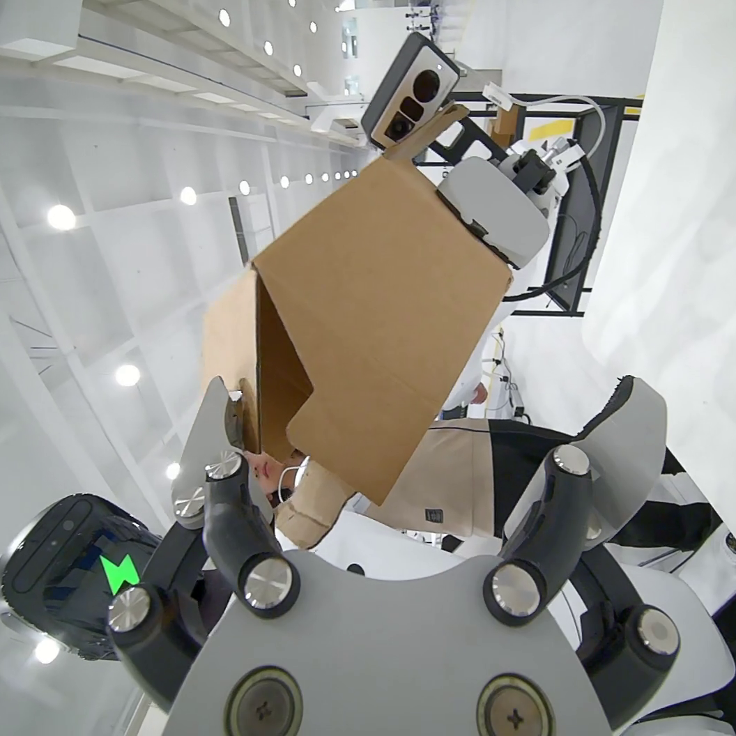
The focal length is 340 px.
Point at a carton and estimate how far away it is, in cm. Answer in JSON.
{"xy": [348, 330], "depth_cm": 12.6}
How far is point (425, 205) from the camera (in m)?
0.143
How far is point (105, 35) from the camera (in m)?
2.584
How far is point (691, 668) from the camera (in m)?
0.323
